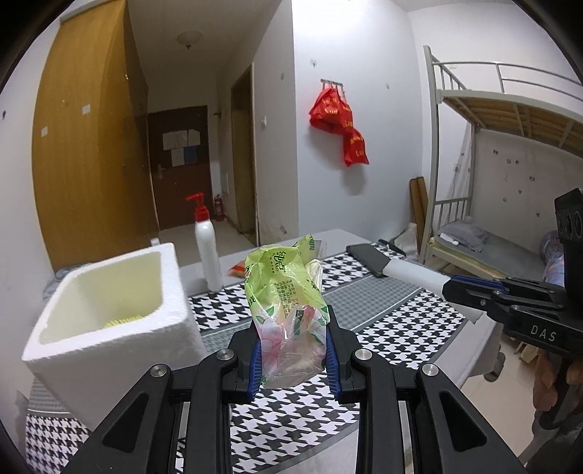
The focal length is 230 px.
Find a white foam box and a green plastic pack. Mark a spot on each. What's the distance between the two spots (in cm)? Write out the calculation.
White foam box: pixel (114, 353), depth ≈ 10.5 cm
Green plastic pack: pixel (290, 315), depth ≈ 9.8 cm
Difference across the image ≈ 12.8 cm
Depth difference = 10.5 - 9.8 = 0.7 cm
Total distance = √(difference across the image² + depth difference²) = √(12.8² + 0.7²) = 12.8 cm
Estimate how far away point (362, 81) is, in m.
1.373
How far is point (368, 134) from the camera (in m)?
1.589
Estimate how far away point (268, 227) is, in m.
2.098
